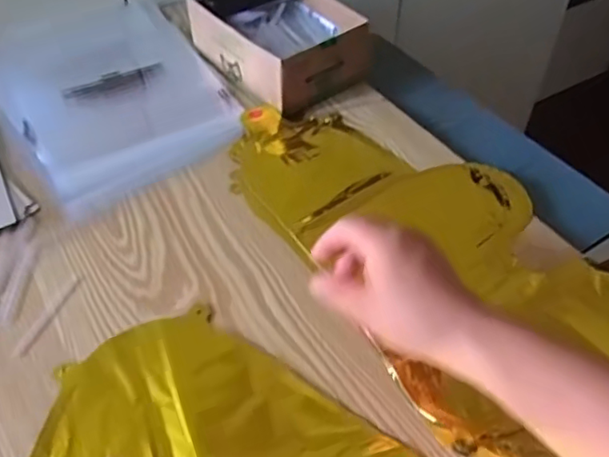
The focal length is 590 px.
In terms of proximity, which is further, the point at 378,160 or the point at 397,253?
the point at 378,160

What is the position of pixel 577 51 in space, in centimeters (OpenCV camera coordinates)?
(94.4, -61.1, 206.0)

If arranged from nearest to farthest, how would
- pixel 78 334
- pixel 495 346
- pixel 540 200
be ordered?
1. pixel 495 346
2. pixel 78 334
3. pixel 540 200

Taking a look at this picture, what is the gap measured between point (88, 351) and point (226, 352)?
10.7 cm

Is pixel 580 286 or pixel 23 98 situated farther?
pixel 23 98

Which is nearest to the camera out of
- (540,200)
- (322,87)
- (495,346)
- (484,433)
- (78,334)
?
(495,346)

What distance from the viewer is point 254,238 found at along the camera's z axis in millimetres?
522

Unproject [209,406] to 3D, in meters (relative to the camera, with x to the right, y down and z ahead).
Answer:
(-0.067, 0.125, 0.412)

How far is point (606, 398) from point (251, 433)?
218 mm

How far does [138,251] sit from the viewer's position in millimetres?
514

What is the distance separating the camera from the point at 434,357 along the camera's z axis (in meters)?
0.356

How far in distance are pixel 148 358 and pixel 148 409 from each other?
40mm

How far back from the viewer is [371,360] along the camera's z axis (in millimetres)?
436

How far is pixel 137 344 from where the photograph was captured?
1.478 feet

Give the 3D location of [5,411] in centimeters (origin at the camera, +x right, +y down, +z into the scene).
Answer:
(-21.2, 13.0, 41.6)

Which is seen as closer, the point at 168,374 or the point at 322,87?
the point at 168,374

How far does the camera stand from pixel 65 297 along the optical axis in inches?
19.05

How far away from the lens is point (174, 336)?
451mm

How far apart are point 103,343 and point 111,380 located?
1.33 inches

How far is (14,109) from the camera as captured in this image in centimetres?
64.8

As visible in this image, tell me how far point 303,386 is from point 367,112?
332mm

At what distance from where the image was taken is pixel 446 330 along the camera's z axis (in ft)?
1.161

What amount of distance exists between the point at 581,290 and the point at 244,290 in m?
0.266
